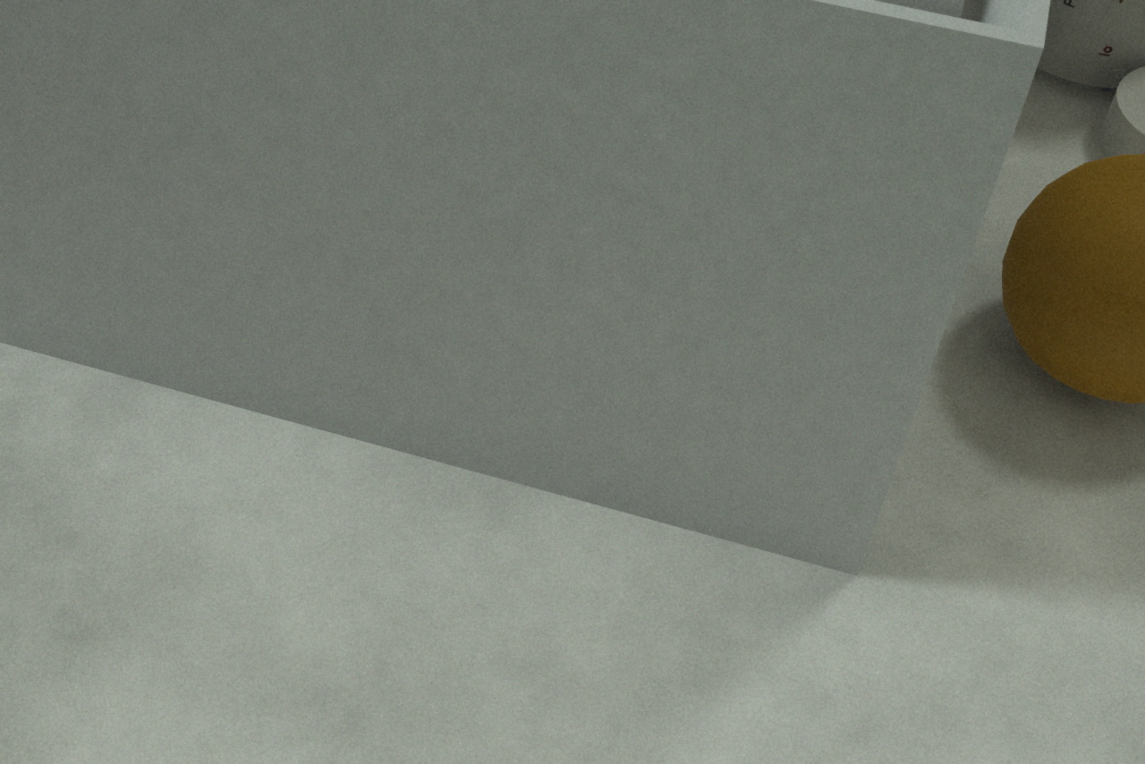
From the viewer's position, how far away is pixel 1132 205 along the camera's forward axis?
386 mm

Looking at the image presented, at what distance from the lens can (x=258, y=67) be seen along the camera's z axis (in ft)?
1.02

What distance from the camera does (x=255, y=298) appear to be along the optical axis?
14.61 inches

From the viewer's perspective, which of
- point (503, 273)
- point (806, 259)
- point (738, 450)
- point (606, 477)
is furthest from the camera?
point (606, 477)

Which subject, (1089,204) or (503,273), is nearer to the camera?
(503,273)

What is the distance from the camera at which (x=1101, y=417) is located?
1.385 ft

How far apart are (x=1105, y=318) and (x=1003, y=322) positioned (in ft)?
0.20

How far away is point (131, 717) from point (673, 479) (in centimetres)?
14.8

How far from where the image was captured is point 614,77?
0.28 meters

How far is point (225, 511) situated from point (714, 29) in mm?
196

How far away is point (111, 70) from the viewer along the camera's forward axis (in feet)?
1.07

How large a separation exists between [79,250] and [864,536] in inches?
8.69

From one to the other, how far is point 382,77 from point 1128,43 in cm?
31.7

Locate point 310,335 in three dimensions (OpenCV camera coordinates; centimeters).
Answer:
(-6.9, -1.2, 37.5)

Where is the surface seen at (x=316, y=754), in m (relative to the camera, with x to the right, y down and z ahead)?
(-0.061, 0.089, 0.341)

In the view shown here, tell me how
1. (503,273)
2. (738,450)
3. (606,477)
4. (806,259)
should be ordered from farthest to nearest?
(606,477)
(738,450)
(503,273)
(806,259)

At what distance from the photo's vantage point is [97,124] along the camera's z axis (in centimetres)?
34.1

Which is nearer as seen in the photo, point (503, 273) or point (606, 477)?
point (503, 273)

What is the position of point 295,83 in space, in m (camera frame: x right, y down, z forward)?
(-0.061, -0.066, 0.312)

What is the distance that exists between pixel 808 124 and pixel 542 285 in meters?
0.08

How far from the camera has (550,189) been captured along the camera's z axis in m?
0.31

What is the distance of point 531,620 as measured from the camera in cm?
36.8
